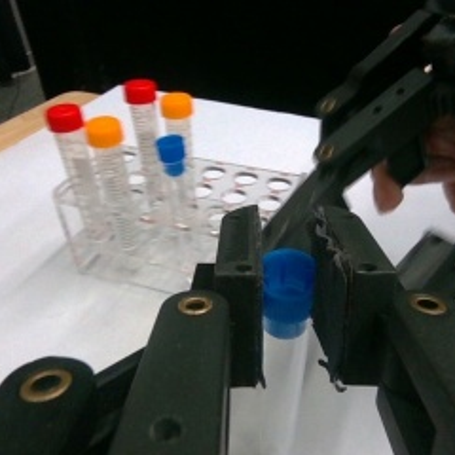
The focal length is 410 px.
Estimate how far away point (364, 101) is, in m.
0.165
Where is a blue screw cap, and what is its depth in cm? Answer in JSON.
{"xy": [287, 292], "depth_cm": 9.1}
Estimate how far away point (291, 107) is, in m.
0.995
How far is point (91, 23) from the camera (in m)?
1.294
